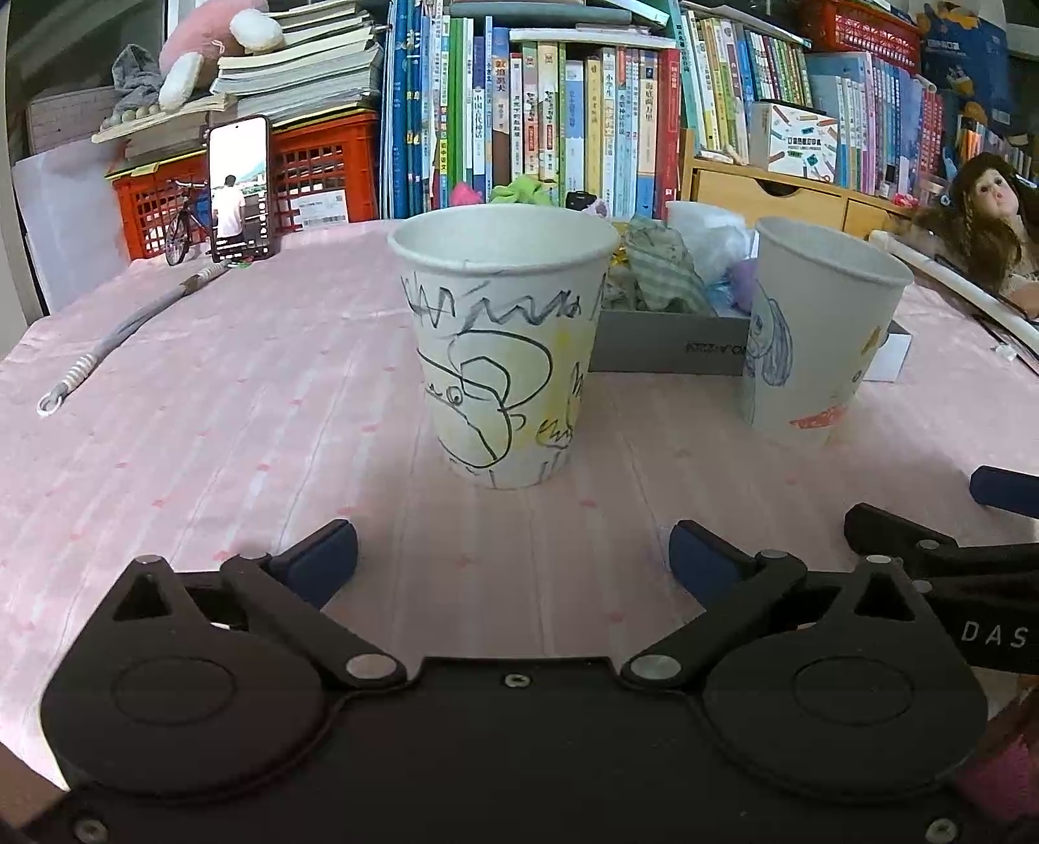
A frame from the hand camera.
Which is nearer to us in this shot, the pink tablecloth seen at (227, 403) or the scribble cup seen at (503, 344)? scribble cup
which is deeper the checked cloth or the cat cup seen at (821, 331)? checked cloth
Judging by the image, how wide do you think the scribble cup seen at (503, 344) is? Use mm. 58
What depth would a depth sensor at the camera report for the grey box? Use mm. 229
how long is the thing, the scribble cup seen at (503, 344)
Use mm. 100
